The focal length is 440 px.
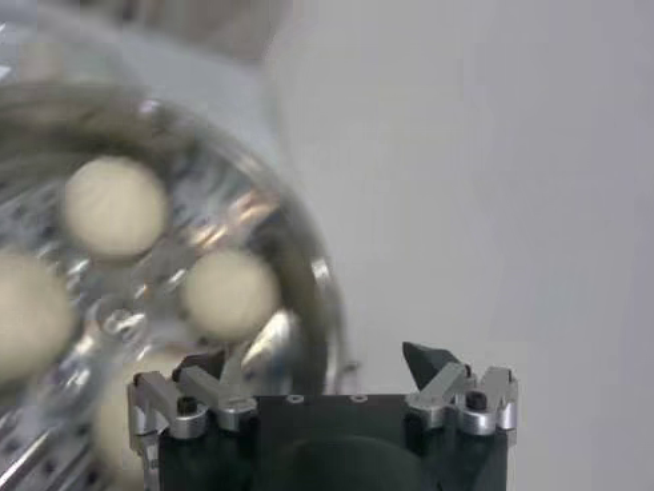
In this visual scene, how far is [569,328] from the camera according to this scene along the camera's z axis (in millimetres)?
391

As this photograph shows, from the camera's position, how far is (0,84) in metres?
0.257

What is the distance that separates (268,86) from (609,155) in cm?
56.4

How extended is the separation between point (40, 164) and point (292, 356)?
237 mm

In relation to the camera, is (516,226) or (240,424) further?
(516,226)

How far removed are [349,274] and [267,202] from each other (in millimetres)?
257

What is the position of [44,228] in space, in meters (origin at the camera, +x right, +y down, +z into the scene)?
(-0.197, -0.012, 0.294)

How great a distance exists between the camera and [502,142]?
0.457 m

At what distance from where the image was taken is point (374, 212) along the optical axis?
583mm

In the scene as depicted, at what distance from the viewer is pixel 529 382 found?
16.24 inches

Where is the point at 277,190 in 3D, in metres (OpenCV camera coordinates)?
(-0.042, -0.046, 0.369)

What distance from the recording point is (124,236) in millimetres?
294

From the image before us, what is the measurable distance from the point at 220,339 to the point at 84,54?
1.646 feet

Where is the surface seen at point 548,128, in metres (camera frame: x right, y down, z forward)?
(0.205, -0.108, 0.425)

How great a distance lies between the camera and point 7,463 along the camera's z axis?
21.9 centimetres

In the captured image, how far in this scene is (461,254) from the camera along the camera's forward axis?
48.1cm

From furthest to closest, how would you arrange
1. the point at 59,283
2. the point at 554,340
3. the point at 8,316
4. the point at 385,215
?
the point at 385,215 > the point at 554,340 > the point at 59,283 > the point at 8,316

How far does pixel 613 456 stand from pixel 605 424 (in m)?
0.023

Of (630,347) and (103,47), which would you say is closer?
(630,347)

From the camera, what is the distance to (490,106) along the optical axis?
47.2cm

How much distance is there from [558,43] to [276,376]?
0.394m

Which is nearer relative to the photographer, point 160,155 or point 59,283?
point 59,283

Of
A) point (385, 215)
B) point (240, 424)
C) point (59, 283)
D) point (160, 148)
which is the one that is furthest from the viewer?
point (385, 215)
